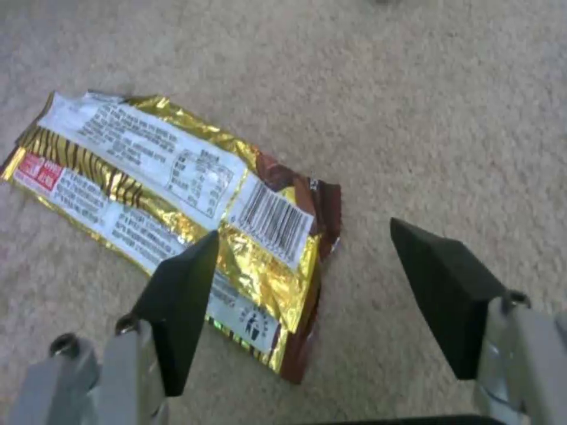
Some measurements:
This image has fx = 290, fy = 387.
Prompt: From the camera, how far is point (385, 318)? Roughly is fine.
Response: Its depth is about 5 inches.

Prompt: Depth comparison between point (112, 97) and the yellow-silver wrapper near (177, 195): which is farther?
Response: Farther: point (112, 97)

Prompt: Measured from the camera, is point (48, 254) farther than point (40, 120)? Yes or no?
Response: no

